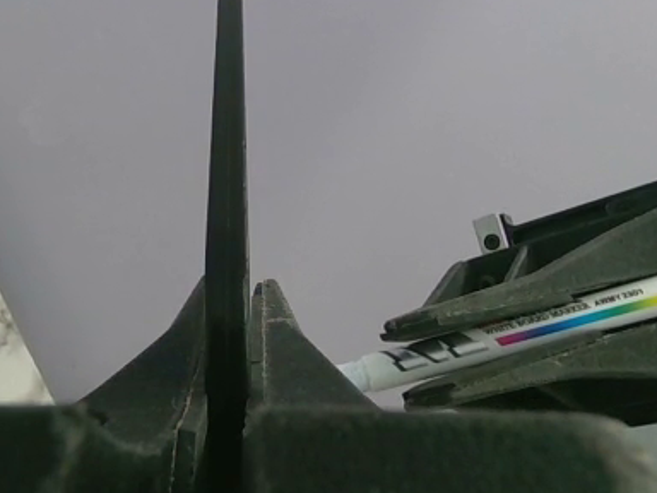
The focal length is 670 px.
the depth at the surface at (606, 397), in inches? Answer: Looks like 8.3 in.
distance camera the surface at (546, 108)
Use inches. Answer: It's about 26.4 in away.
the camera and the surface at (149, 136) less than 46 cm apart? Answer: no
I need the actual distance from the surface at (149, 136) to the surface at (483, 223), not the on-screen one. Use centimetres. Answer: About 50.3 cm, straight-line.
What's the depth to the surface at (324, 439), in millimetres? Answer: The camera is 34 mm from the surface at (324, 439).
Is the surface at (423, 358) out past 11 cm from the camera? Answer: yes
